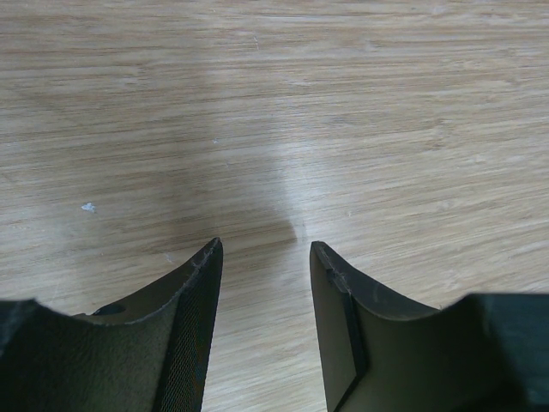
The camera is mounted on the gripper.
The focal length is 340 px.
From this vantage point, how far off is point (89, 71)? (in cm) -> 12.5
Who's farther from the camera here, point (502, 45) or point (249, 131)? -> point (502, 45)
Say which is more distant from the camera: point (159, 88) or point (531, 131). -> point (531, 131)
